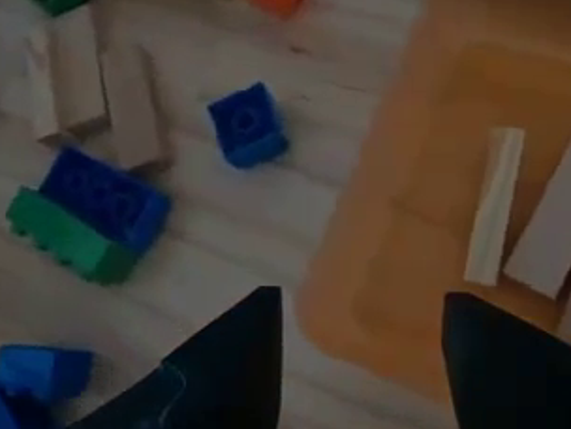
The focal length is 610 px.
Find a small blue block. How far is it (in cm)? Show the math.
Position in the image: (250, 130)
Edge pixels: (234, 92), (262, 162)
Span in the image = sqrt((262 - 234)^2 + (162 - 92)^2) = 75 px
True span ≈ 3.9 cm
Distance from the camera = focal length * true span / span in the image = 610 * 3.9 / 75 = 31.7 cm
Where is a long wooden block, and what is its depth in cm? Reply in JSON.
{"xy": [545, 251], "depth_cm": 26.5}
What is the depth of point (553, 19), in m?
0.291
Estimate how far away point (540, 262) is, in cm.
26.4
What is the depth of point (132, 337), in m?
0.316
